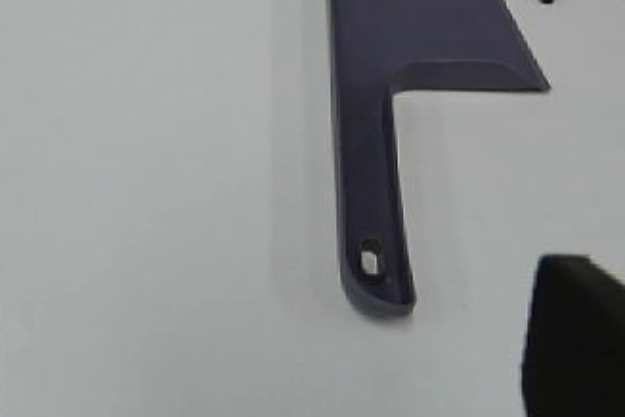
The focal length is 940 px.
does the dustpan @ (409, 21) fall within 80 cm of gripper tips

yes

